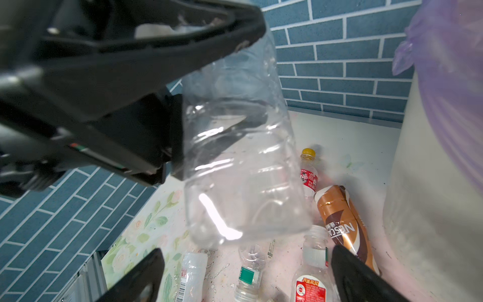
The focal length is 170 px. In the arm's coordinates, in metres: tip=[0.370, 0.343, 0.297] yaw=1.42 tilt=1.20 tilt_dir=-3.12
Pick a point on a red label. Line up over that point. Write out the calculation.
Red label: at (309, 293)
Going straight down, the gripper lands at: (306, 289)
Gap right in the picture ≈ 0.004 m
Gap up in the picture ≈ -0.004 m
Picture right, in the arm's axes = (cos(yaw), sin(yaw)) = (cos(1.42), sin(1.42)) = (0.150, 0.989)
Picture up, in the arm's axes = (-sin(yaw), cos(yaw)) = (-0.989, 0.150)
Move = gap right × picture right + gap up × picture up = 0.004 × (0.150, 0.989) + (-0.004) × (-0.989, 0.150) = (0.005, 0.003) m
Goal = tip + move = (0.370, 0.343) + (0.005, 0.003) = (0.375, 0.346) m
Length of the move = √(0.005² + 0.003²) = 0.006 m
Lined up to begin with (within 0.02 m)? 0.006 < 0.02, so yes
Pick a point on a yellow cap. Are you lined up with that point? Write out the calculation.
Yellow cap: at (307, 151)
Going straight down, the gripper lands at: (306, 289)
Gap right in the picture ≈ 0.060 m
Gap up in the picture ≈ 0.241 m
Picture right, in the arm's axes = (cos(yaw), sin(yaw)) = (cos(1.42), sin(1.42)) = (0.150, 0.989)
Picture up, in the arm's axes = (-sin(yaw), cos(yaw)) = (-0.989, 0.150)
Move = gap right × picture right + gap up × picture up = 0.060 × (0.150, 0.989) + 0.241 × (-0.989, 0.150) = (-0.229, 0.095) m
Goal = tip + move = (0.370, 0.343) + (-0.229, 0.095) = (0.141, 0.438) m
Length of the move = √((-0.229)² + 0.095²) = 0.248 m
Lined up (within 0.02 m)? 0.248 ≥ 0.02, so no
